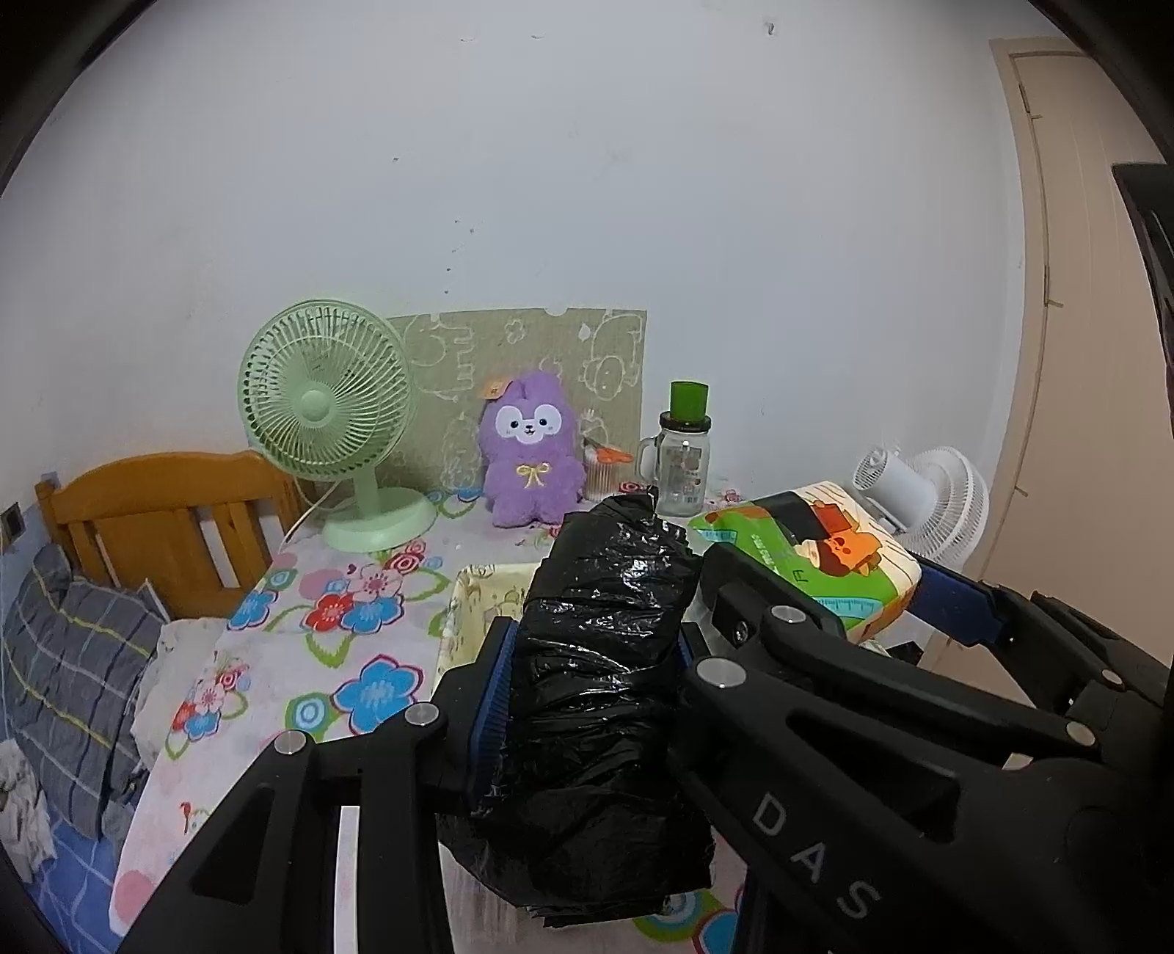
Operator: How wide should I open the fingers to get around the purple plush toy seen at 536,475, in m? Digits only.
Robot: 0.127
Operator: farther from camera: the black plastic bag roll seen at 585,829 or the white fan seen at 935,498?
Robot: white fan
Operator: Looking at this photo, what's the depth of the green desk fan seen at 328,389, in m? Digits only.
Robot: 0.402
